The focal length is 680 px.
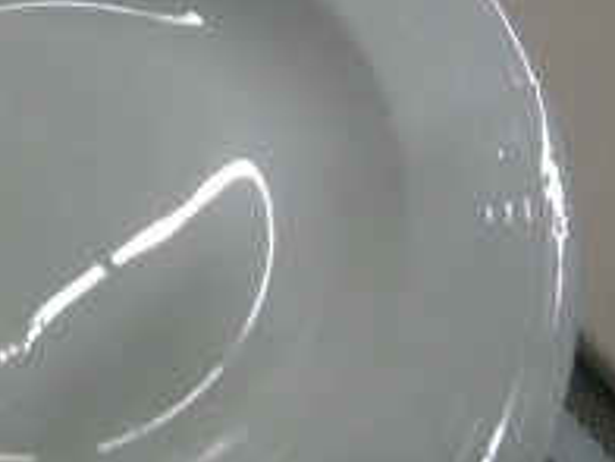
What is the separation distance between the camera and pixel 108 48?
0.164 metres

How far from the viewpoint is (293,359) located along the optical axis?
0.142 m

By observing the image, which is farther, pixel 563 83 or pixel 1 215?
pixel 563 83

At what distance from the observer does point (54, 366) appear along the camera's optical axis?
138 millimetres

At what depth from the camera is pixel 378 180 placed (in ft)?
0.484

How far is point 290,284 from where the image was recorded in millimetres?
150

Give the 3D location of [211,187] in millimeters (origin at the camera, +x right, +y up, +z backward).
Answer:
(-22, 10, -157)

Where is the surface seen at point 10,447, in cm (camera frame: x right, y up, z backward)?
(-5.9, -4.3, -13.1)

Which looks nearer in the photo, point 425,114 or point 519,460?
point 519,460

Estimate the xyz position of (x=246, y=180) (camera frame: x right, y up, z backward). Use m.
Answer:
(-0.015, 0.012, -0.158)

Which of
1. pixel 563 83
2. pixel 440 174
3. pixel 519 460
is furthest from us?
pixel 563 83

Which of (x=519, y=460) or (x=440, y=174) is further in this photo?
(x=440, y=174)

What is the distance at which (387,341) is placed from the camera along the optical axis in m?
0.132

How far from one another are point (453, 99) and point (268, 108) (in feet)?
0.144

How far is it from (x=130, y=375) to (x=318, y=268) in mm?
46

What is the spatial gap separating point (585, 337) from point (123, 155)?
0.114m

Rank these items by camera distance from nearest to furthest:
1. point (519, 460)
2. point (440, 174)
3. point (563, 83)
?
1. point (519, 460)
2. point (440, 174)
3. point (563, 83)

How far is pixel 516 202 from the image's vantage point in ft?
0.452

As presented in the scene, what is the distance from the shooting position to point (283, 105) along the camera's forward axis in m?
0.163

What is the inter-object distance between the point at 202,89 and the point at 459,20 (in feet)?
0.203

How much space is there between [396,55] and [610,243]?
0.072 meters

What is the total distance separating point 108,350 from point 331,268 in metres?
0.050

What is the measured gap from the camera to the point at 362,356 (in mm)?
134
